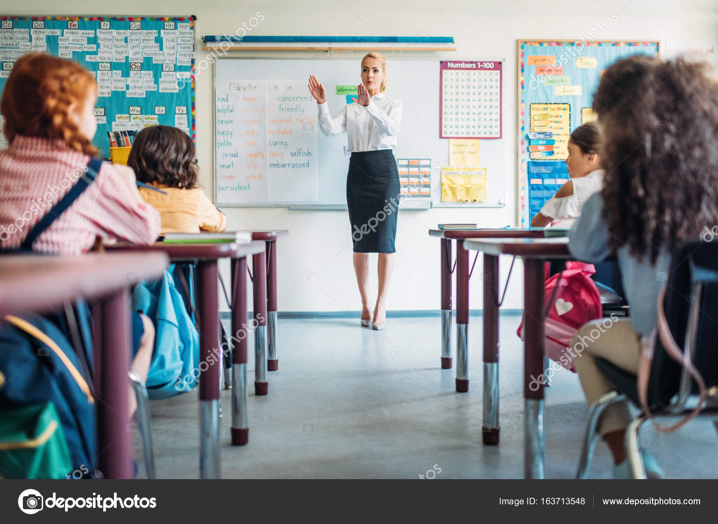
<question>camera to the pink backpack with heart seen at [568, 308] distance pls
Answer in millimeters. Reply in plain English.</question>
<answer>The pink backpack with heart seen at [568, 308] is at a depth of 3024 millimeters.</answer>
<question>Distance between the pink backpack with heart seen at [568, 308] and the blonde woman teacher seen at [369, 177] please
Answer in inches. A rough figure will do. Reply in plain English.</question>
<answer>The distance from the pink backpack with heart seen at [568, 308] to the blonde woman teacher seen at [369, 177] is 85 inches.</answer>
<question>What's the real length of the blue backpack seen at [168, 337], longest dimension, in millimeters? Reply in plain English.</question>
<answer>At full length, the blue backpack seen at [168, 337] measures close to 444 millimeters.</answer>
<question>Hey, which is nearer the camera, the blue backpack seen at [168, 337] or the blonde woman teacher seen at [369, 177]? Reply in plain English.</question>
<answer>Between the blue backpack seen at [168, 337] and the blonde woman teacher seen at [369, 177], the one more in the foreground is the blue backpack.</answer>
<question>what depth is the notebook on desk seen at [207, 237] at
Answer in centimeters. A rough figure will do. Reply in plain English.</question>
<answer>The distance from the camera to the notebook on desk seen at [207, 237] is 256 centimeters.</answer>
